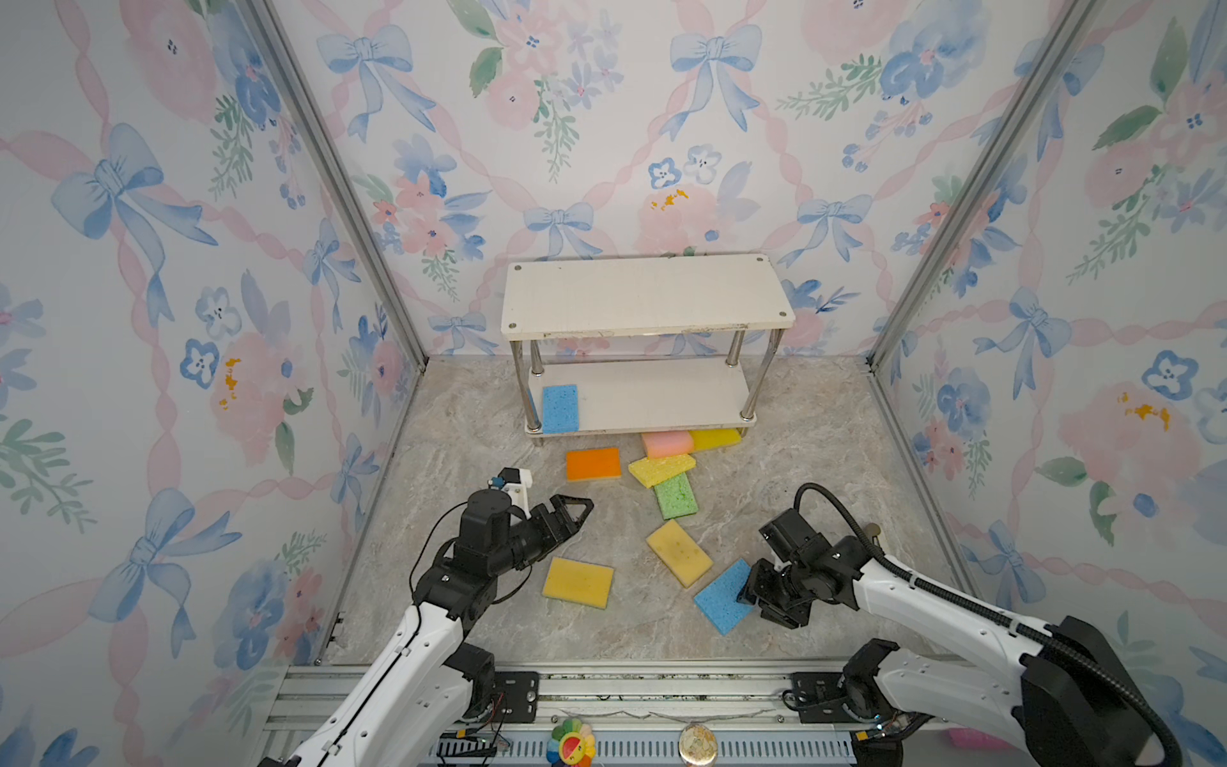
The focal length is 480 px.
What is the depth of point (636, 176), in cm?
91.8
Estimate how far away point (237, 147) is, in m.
0.671
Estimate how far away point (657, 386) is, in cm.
108.9
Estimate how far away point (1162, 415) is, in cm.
59.8
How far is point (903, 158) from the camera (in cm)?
88.4
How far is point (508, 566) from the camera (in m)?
0.665
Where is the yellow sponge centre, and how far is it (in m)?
(678, 551), 0.893 m
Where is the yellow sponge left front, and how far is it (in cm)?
(589, 584), 85.6 cm
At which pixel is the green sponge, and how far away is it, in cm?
(675, 496), 96.7 cm
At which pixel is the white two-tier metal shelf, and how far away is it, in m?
(686, 292), 0.856 m
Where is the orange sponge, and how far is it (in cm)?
(586, 464), 102.9 cm
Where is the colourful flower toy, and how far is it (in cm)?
(572, 743), 70.3 cm
